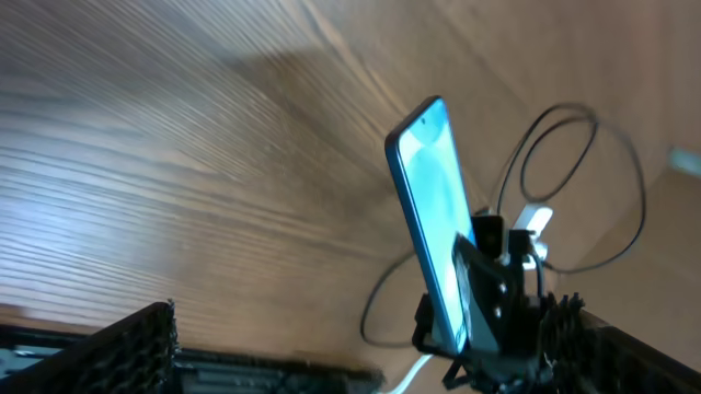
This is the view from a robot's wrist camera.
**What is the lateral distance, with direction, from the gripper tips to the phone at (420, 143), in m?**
right: 0.037 meters

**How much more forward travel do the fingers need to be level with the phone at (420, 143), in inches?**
4.5 inches

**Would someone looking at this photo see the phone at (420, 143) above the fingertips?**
yes

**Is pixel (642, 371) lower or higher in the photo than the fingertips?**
lower

